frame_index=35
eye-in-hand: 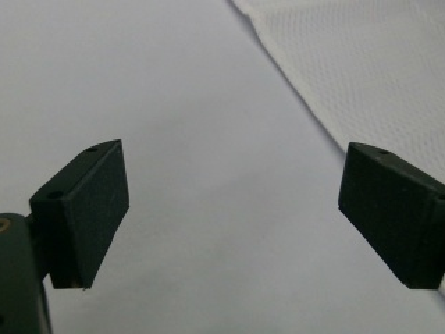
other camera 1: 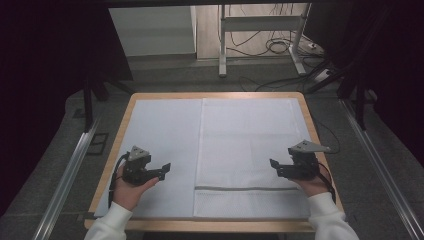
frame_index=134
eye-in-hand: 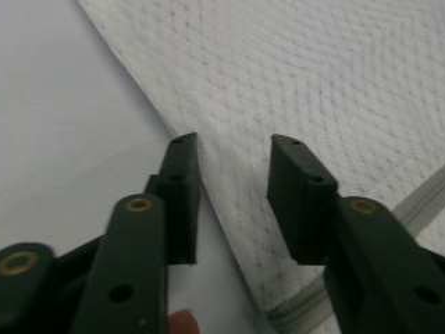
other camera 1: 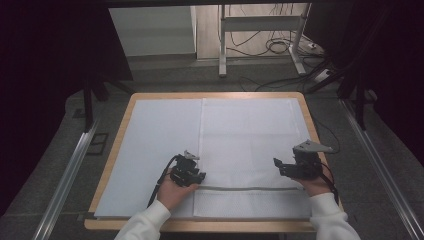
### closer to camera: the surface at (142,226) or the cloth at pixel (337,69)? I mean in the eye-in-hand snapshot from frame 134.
The surface at (142,226)

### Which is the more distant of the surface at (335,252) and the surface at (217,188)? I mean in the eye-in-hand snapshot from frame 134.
The surface at (217,188)

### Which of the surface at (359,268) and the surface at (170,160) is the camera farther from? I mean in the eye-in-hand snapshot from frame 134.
The surface at (170,160)

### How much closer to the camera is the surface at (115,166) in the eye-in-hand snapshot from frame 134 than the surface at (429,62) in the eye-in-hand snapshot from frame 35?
18.2 cm

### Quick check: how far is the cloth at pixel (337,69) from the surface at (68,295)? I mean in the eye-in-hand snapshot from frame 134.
Roughly 13.7 cm

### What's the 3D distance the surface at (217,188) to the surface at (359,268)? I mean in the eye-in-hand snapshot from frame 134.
Roughly 4.9 cm

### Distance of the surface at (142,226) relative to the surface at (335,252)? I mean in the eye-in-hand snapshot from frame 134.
Roughly 4.8 cm

